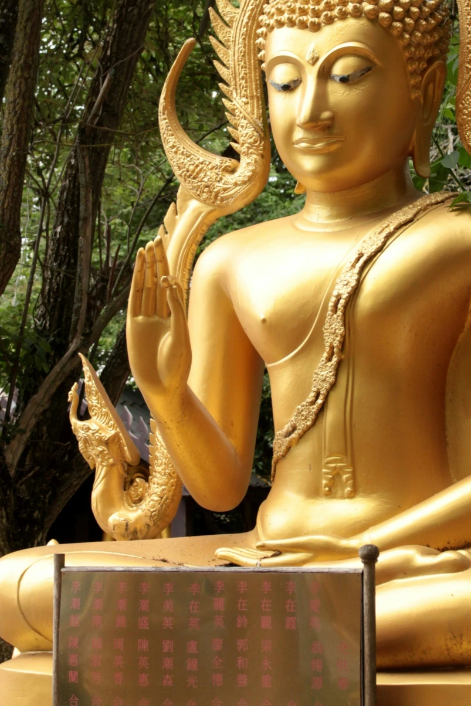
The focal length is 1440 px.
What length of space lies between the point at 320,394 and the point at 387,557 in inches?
24.1

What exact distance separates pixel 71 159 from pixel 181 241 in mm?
1714

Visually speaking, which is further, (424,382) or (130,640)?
(424,382)

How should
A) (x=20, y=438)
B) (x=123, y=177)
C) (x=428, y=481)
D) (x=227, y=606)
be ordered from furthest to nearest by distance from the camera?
(x=123, y=177) → (x=20, y=438) → (x=428, y=481) → (x=227, y=606)

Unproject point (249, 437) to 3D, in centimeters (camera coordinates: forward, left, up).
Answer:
(416, -4, -24)

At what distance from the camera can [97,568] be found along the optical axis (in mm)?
3141

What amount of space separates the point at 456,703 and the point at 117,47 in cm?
336

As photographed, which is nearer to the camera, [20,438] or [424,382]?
[424,382]

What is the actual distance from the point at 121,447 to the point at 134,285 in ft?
3.17

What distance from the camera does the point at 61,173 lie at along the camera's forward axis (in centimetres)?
660

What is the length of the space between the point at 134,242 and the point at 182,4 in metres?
1.96

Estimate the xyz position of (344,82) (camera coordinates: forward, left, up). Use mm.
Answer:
(3872, -295, 734)

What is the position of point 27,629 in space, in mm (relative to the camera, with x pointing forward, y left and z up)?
(3555, 495, -659)

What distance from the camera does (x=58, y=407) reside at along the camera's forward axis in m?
5.72

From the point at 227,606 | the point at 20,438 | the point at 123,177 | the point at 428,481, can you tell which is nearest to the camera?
the point at 227,606

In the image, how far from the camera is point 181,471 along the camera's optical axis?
3.99m

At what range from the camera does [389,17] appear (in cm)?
390

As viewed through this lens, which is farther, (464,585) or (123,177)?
(123,177)

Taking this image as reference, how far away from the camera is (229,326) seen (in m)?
4.13

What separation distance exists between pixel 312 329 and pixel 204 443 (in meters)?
0.42

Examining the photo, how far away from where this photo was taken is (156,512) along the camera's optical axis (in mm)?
4231

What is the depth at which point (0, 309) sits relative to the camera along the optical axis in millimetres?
7081

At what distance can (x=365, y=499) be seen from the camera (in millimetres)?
3728
